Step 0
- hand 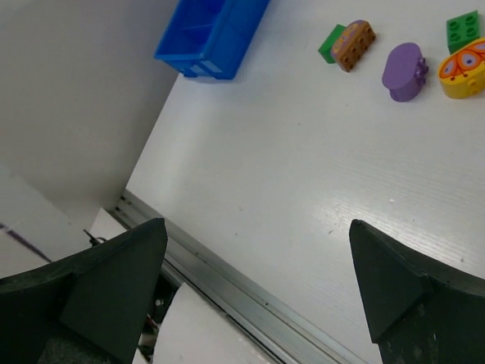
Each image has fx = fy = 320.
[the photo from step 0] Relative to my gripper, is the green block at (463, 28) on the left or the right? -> Right
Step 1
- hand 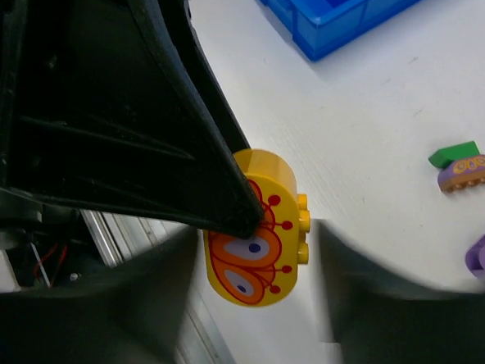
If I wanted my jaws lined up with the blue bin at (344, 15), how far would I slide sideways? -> Right by 10.3 centimetres
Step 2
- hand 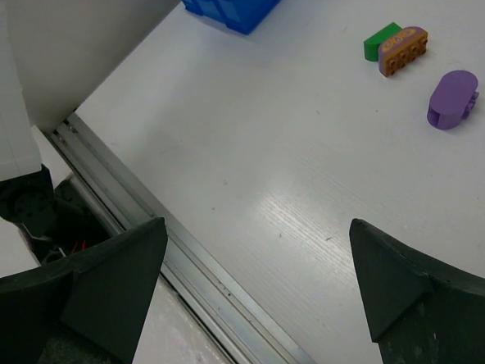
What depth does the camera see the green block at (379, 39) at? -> 42.2 centimetres
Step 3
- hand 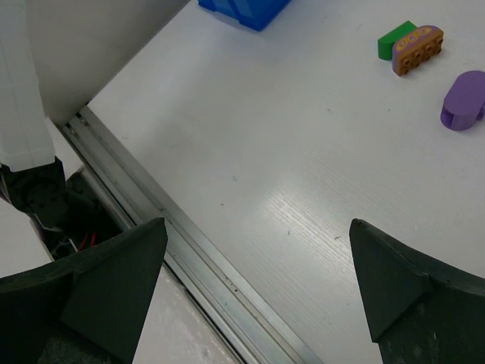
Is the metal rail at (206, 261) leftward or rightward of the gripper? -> Left
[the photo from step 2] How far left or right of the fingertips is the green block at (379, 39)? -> Right by 14.9 centimetres
